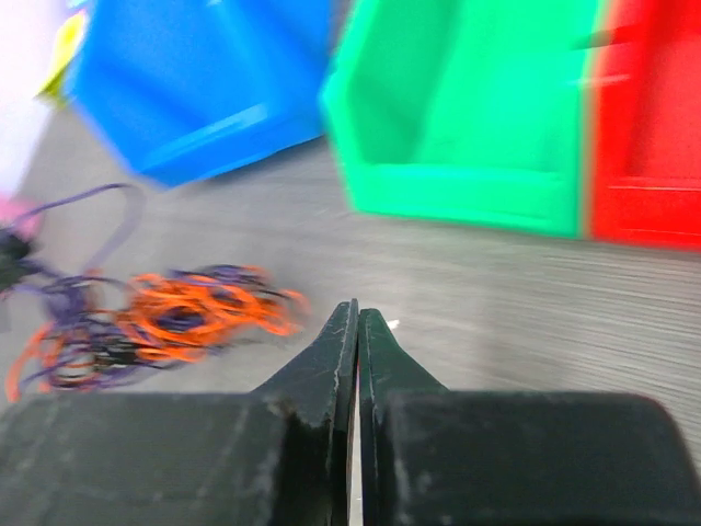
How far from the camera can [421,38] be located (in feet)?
0.894

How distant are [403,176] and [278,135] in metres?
0.111

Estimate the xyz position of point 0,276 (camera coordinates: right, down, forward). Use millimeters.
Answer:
(-151, 6, 208)

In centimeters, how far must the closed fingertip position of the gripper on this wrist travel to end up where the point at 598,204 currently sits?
10.8

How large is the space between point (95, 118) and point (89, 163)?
0.227 meters

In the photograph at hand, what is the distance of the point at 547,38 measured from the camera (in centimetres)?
26.1

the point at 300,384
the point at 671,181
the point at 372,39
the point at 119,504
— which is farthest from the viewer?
the point at 372,39

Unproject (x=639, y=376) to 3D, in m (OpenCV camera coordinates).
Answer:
(0.121, 0.047, 0.192)

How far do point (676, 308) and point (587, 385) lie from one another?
0.049 metres

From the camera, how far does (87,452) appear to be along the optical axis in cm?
3.2

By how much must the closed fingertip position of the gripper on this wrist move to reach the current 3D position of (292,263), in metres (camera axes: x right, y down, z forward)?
(-0.040, -0.017, 0.168)

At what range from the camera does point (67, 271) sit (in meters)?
0.483

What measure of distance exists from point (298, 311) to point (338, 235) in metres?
0.055

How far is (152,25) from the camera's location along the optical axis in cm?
38.6

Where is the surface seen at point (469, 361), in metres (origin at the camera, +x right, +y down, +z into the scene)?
(0.059, 0.049, 0.233)

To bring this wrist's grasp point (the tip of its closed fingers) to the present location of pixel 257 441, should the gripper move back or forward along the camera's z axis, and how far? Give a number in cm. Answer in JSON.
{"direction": "back", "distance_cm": 11.6}

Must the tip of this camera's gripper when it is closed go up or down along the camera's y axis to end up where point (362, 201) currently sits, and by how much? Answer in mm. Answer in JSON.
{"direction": "up", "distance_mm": 51}

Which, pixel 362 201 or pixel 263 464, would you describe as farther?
pixel 362 201

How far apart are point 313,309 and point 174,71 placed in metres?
0.247

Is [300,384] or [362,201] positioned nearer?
[300,384]

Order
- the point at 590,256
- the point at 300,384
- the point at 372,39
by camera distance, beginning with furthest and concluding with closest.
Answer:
the point at 372,39, the point at 590,256, the point at 300,384

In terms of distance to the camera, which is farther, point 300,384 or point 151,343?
point 151,343

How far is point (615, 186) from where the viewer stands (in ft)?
0.572

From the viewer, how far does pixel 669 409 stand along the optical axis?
18.3 centimetres

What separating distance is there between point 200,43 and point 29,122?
0.400 meters

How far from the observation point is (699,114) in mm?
207

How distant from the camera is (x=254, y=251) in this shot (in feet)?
1.120
